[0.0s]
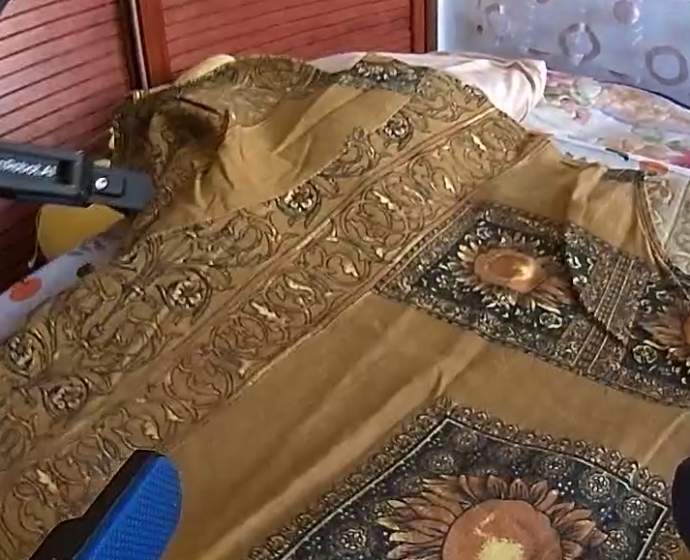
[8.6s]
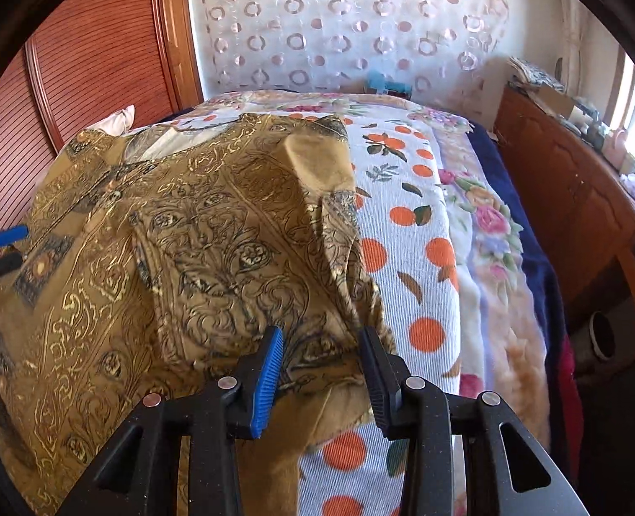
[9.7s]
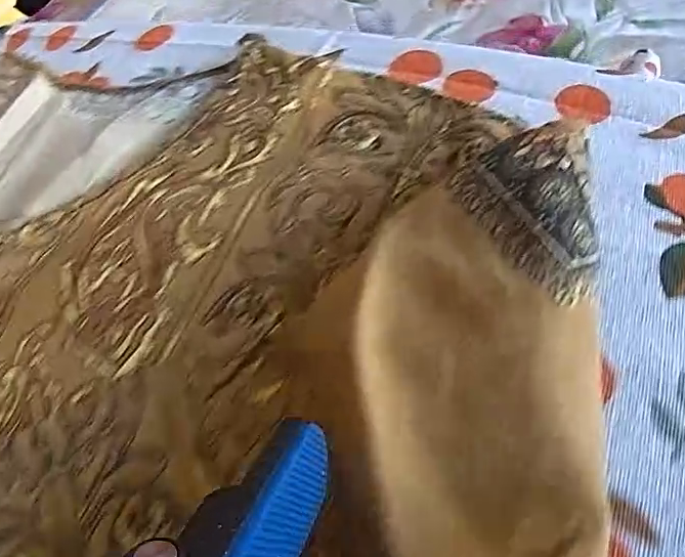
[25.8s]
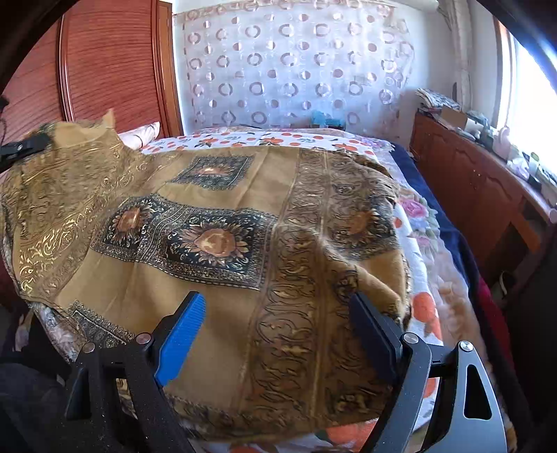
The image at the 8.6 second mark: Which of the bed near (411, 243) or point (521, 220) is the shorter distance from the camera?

I'd say the bed near (411, 243).

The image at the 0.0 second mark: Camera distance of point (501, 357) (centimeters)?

Close to 21 cm.

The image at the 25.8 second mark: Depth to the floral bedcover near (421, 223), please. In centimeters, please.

Looks like 62 cm.

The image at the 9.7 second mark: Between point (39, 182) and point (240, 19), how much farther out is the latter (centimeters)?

Something like 55 cm.

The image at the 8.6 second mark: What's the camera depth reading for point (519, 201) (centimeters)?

63 cm or so.

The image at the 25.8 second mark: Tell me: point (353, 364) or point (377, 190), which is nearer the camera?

Point (353, 364) sits closer.

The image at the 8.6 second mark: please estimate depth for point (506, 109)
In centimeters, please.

It's 123 cm away.

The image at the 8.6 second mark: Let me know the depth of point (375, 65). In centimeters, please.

The depth is 143 cm.

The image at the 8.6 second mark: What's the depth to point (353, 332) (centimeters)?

The camera is 11 cm from point (353, 332).

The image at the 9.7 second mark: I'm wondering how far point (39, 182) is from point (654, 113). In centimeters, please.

About 23 cm, straight-line.

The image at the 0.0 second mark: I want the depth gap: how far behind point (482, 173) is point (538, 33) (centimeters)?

Point (538, 33) sits 162 cm further back.

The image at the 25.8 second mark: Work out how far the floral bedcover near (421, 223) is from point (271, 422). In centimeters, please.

Roughly 75 cm.

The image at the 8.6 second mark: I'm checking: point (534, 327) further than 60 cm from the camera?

no

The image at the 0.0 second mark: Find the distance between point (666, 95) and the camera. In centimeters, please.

173 cm or so.

